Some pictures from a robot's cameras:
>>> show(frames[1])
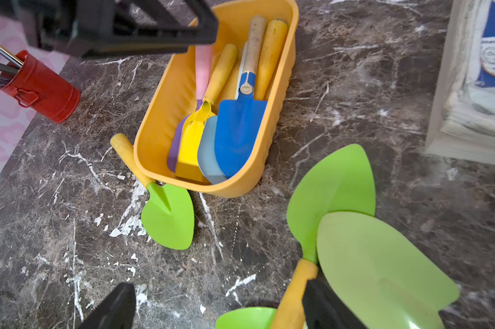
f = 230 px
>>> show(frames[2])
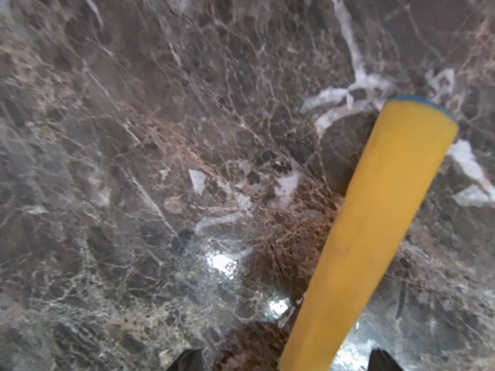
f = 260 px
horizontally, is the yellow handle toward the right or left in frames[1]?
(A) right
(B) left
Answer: (B) left
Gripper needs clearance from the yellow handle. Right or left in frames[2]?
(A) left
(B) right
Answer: (A) left
